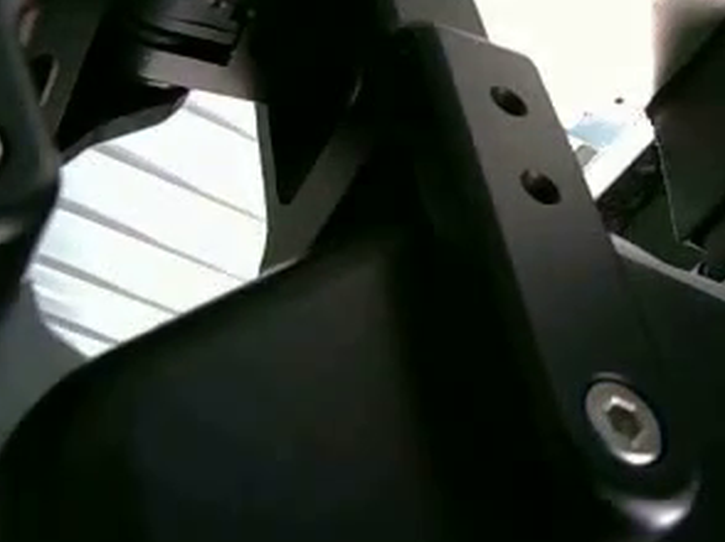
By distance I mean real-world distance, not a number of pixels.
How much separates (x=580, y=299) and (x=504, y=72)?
1.10 inches

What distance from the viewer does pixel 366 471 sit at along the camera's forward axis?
68 mm

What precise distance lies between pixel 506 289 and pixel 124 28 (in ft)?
0.195

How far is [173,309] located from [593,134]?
350mm

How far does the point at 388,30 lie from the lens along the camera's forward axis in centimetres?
9.7

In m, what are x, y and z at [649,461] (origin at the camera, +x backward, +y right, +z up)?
(-0.068, 0.020, -0.013)

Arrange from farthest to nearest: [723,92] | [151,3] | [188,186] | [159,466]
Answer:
1. [188,186]
2. [723,92]
3. [151,3]
4. [159,466]

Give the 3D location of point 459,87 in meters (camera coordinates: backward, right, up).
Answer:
(-0.088, 0.009, 0.017)

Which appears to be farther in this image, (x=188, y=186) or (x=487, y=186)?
(x=188, y=186)

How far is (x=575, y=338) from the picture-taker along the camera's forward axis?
0.236ft

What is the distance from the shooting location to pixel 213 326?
0.072 m

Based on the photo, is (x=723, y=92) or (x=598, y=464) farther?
(x=723, y=92)

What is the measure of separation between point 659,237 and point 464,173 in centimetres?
139.5

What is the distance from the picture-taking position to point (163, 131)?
40.4 cm

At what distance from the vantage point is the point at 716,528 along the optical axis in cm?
7.6

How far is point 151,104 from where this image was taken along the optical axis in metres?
0.120

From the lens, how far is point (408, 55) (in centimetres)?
9.3

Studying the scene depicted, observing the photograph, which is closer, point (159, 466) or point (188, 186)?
point (159, 466)

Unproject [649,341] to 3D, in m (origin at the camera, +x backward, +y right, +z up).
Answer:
(-0.076, 0.023, -0.006)

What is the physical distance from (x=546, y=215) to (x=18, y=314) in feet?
0.134

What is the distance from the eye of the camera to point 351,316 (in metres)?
0.077

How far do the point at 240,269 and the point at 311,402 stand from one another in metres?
0.394

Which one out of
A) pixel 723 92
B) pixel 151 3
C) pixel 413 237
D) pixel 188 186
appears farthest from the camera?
pixel 188 186
